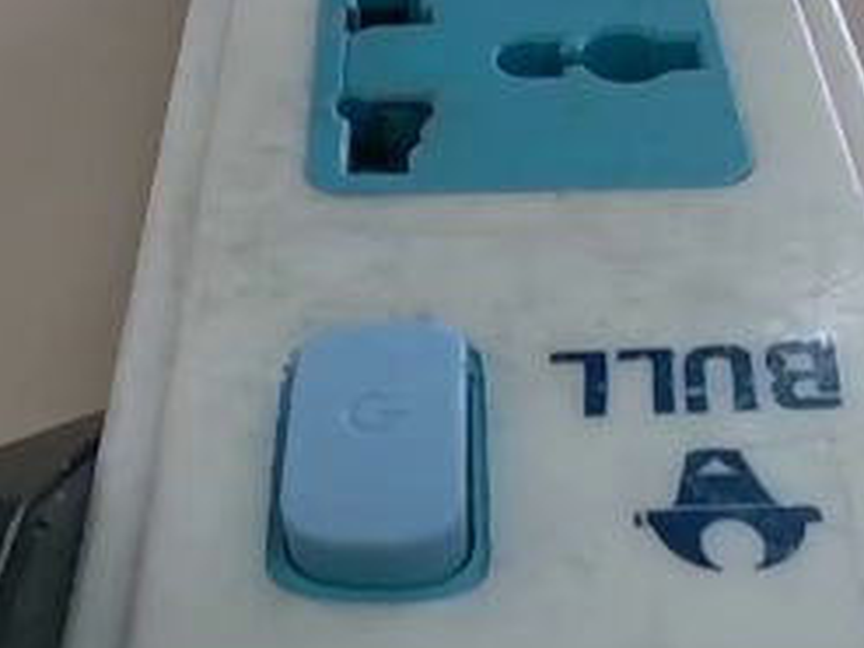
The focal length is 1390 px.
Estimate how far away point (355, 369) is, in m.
0.086
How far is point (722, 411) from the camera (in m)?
0.086
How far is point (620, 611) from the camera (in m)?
0.077
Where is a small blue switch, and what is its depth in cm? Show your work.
Location: (379, 457)
Edge pixels: (278, 457), (480, 457)
Span in pixels = 480 − 278 = 202 px
Real span ≈ 1.2 cm
Depth = focal length × real span / span in pixels = 1390 × 1.2 / 202 = 8.3 cm
